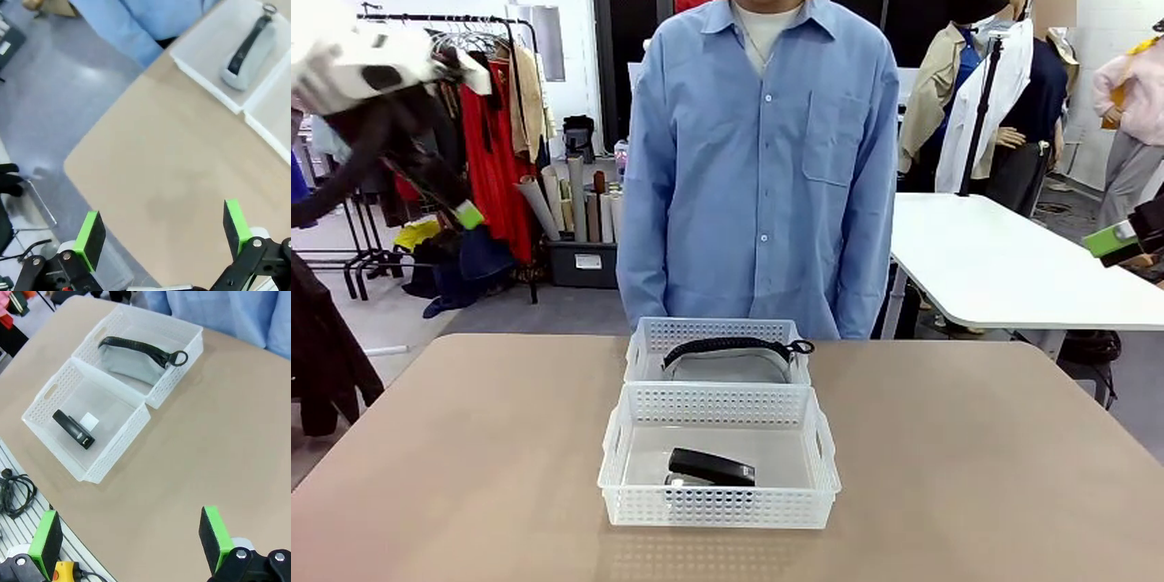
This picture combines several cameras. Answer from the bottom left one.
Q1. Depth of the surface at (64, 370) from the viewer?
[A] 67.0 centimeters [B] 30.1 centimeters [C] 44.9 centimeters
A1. [A] 67.0 centimeters

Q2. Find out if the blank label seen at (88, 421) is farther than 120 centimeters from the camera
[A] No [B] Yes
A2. [A] No

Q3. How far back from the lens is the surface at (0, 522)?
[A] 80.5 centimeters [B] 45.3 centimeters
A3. [A] 80.5 centimeters

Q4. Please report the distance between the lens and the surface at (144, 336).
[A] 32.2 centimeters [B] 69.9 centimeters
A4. [B] 69.9 centimeters

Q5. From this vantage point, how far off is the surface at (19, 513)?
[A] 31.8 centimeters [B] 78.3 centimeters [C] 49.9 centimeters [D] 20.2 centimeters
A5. [B] 78.3 centimeters

